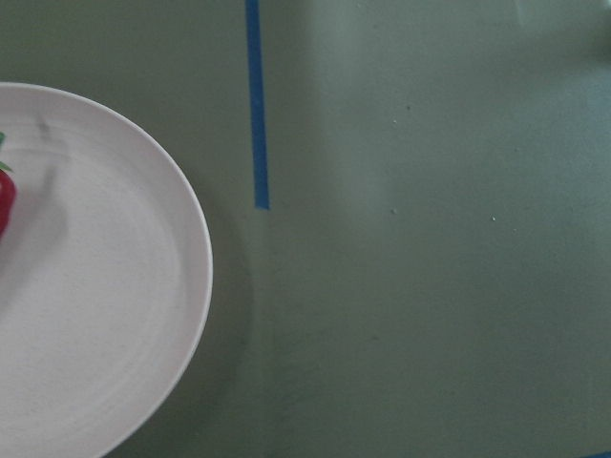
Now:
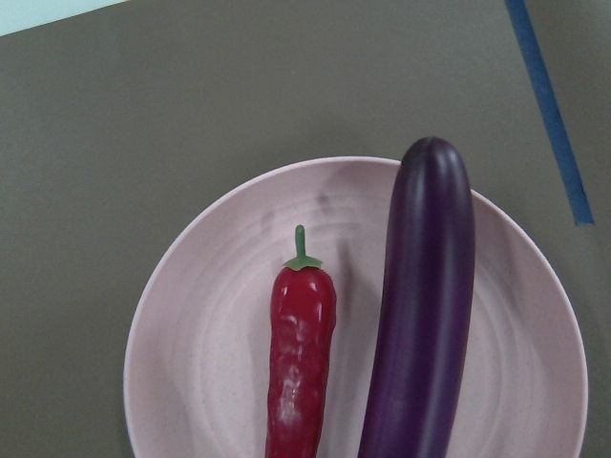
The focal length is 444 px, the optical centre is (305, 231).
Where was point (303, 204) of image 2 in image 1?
[24, 126]
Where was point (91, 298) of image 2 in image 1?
out of view
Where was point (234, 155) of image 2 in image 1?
out of view
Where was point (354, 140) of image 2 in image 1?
[95, 95]
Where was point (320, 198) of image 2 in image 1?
[41, 126]
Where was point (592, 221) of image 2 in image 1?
[268, 207]
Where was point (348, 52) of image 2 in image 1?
[113, 28]
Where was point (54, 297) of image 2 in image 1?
out of view
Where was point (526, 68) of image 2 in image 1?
[250, 85]
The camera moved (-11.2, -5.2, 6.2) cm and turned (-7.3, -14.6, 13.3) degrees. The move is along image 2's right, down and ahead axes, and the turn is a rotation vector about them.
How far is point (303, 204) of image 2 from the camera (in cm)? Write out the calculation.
Same point in image 1: (24, 126)
Lens distortion: small
With the camera's turn undone = (24, 126) rotated by (7.3, 14.6, -13.3) degrees = (137, 131)
Disparity in x = 137 − 303 = -166 px
Pixels from centre = 137 − 305 = -168 px
Depth = (focal length × move right − pixels from centre × move ahead) ÷ disparity = (444 × (-11.2) − (-168) × 6.2) ÷ (-166) = (-4972.8 − (-1041.6)) ÷ (-166) = -3931.2 ÷ (-166) = 23.7 cm
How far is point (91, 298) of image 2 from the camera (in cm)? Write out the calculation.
Same point in image 1: out of view, so can't triangulate
Depth by eye ≈ 24.9 cm
